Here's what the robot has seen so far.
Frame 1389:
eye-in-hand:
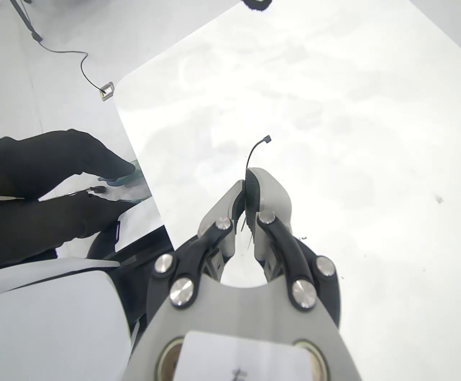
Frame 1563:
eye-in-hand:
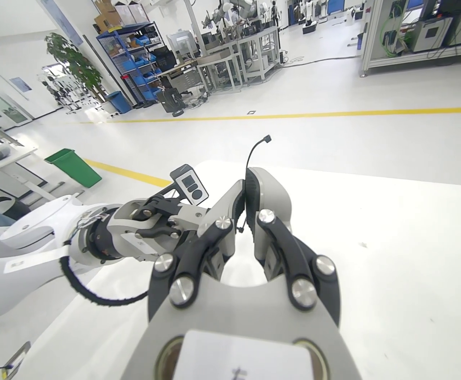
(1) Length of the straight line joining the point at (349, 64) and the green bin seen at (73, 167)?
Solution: Roughly 456.3 cm.
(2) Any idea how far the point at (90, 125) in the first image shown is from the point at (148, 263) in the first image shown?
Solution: About 130.3 cm, straight-line.
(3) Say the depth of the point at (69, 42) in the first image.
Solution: About 141.0 cm from the camera.
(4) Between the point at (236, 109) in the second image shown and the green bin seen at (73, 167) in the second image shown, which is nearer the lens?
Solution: The green bin seen at (73, 167) in the second image shown, I think.
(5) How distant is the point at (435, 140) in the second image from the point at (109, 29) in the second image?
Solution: I get 608.8 cm.
